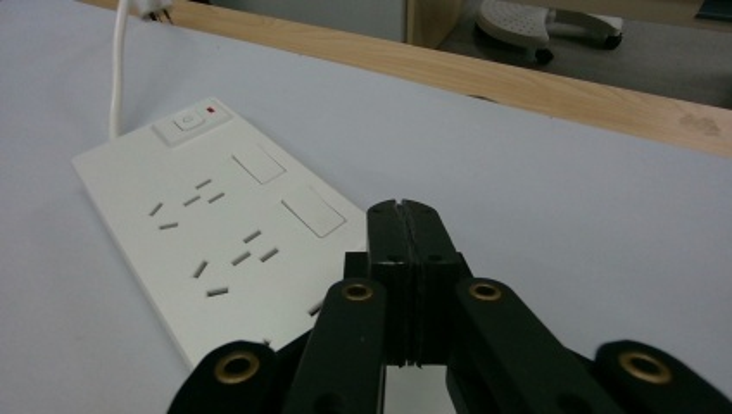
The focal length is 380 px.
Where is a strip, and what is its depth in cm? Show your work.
Position in the image: (214, 233)
Edge pixels: (136, 277), (313, 173)
Size in the image = sqrt((313 - 136)^2 + (277 - 173)^2) = 205 px
Physical size ≈ 8.4 cm
Distance = focal length * physical size / size in the image = 380 * 8.4 / 205 = 15.6 cm
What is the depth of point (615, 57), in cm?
153.4
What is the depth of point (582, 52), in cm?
157.4
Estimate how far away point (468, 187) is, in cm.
20.2
